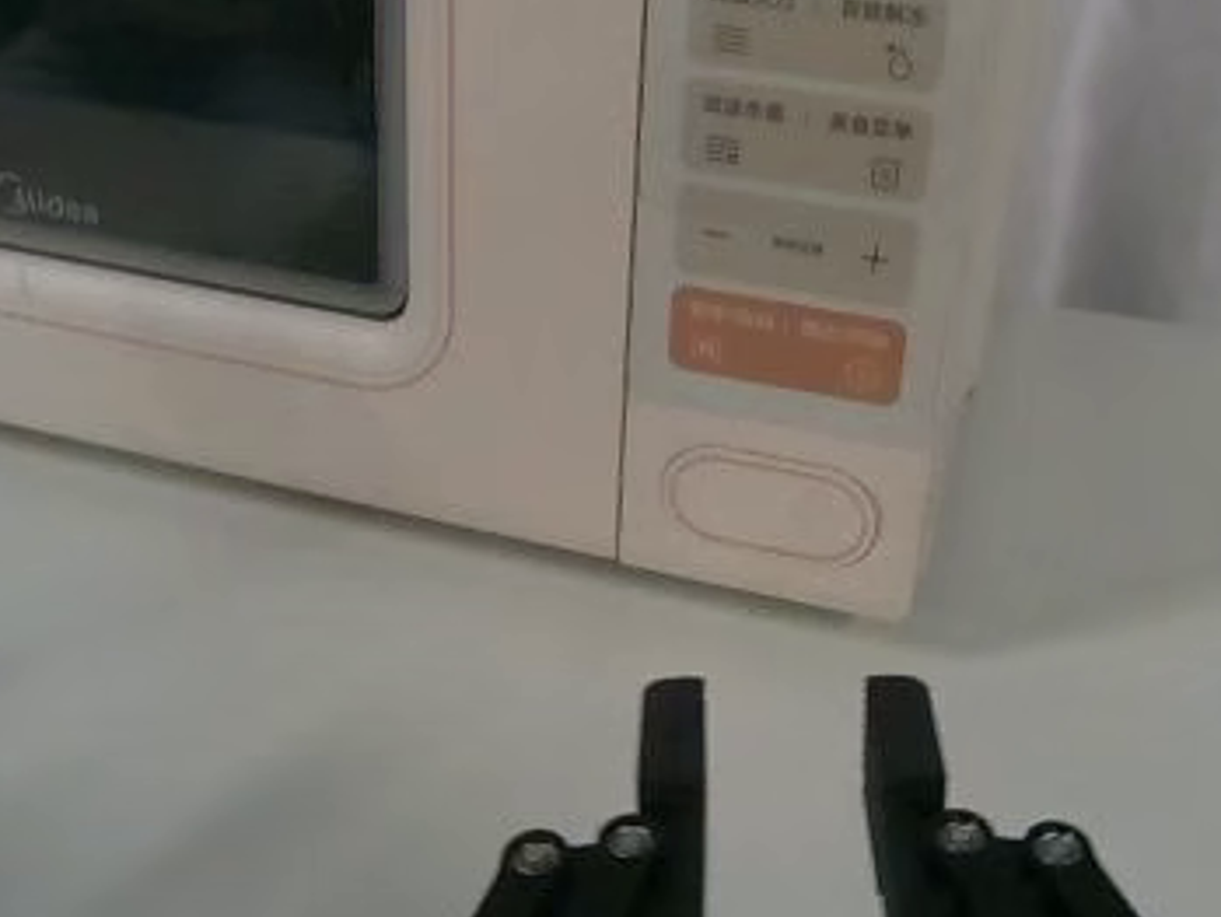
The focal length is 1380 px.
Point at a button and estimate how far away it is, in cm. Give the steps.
Pixel: (774, 502)
Edges: (663, 486), (880, 524)
Size in pixels = sqrt((880 - 663)^2 + (524 - 486)^2) = 220 px
True size: about 5.8 cm
Distance from the camera = focal length * true size / size in pixels = 1380 * 5.8 / 220 = 36.4 cm
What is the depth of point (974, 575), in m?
0.408
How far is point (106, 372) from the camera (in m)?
0.404
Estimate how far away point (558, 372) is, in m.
0.361
